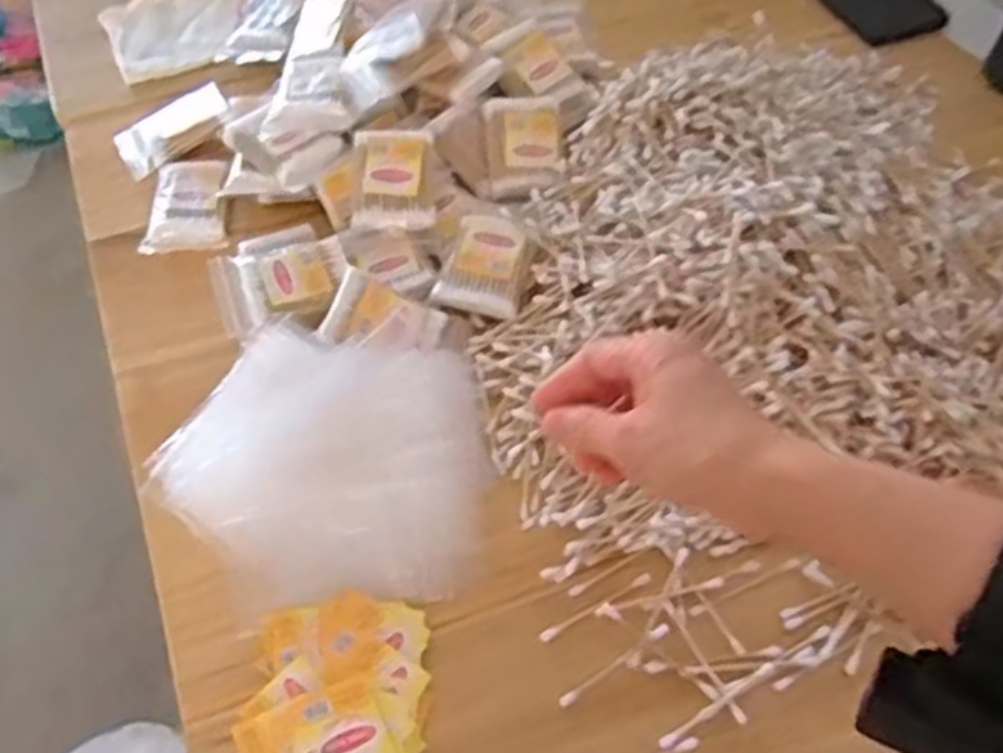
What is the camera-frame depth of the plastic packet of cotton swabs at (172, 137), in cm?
74.1
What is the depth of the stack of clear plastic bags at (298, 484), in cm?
56.3
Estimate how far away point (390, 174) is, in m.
0.655
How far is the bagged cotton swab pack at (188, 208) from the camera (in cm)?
70.0
